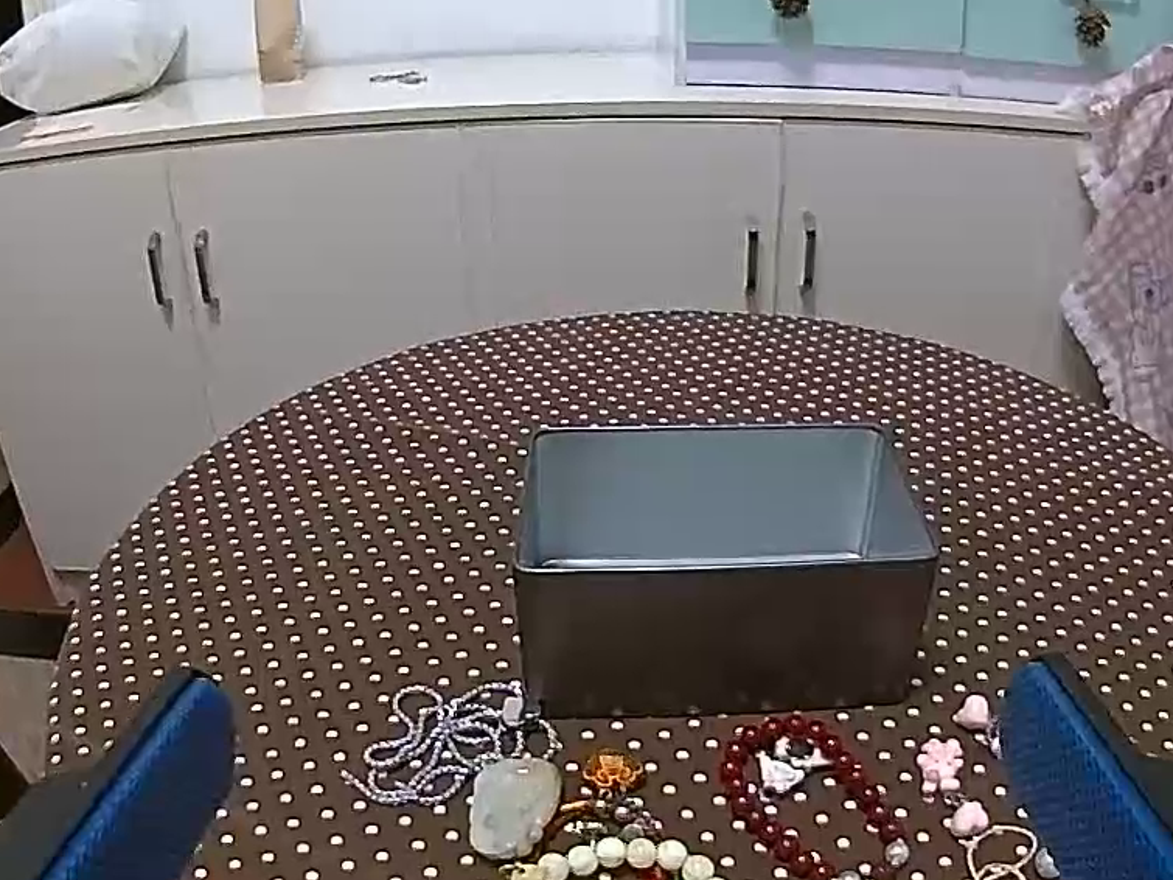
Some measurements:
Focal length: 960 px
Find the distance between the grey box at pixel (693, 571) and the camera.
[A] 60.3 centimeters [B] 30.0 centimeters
B
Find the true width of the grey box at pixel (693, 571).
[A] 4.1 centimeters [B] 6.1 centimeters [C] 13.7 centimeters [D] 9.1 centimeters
C
